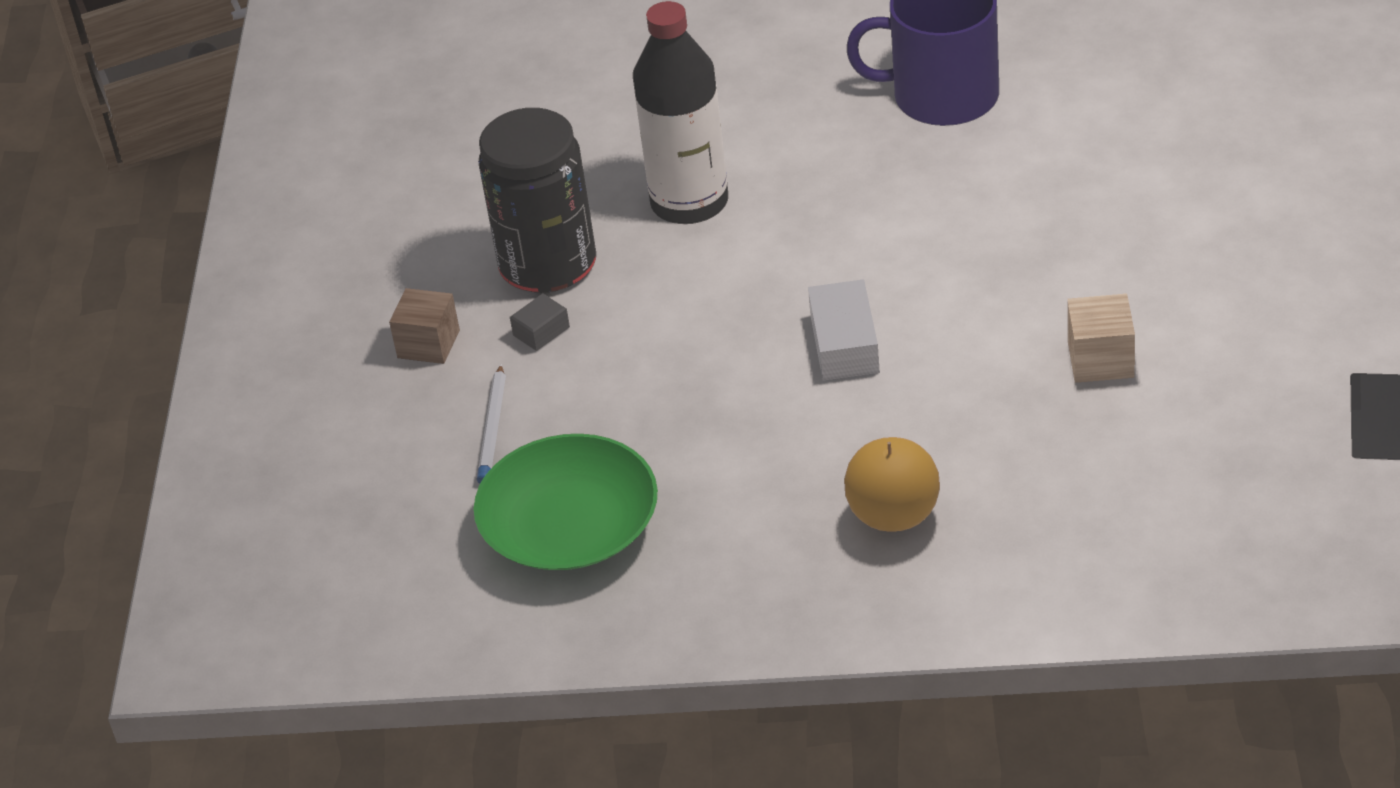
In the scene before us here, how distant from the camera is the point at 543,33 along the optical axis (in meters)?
2.50

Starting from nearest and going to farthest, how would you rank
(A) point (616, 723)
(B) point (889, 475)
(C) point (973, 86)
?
(B) point (889, 475)
(C) point (973, 86)
(A) point (616, 723)

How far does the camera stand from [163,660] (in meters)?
2.03

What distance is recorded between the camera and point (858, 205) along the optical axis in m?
2.30

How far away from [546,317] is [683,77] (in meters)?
0.21

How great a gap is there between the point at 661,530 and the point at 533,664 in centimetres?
14.6

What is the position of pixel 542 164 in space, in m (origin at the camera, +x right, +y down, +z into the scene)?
(-0.117, -0.171, 2.175)

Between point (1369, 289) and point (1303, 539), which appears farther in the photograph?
point (1369, 289)

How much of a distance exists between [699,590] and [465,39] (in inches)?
26.78

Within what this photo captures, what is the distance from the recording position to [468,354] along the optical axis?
222.3 centimetres

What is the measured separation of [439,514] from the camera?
82.89 inches

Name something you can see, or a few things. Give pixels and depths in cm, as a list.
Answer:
- bottle (679, 121): 223.5 cm
- bowl (565, 501): 209.7 cm

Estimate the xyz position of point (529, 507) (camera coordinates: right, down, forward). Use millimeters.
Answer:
(-122, 81, 2096)

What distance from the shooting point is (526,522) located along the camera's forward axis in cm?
208.6

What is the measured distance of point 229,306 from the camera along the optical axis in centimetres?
228.9

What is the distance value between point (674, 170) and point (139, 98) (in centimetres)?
162.5

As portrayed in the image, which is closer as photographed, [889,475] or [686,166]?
[889,475]

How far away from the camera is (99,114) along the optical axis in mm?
3822
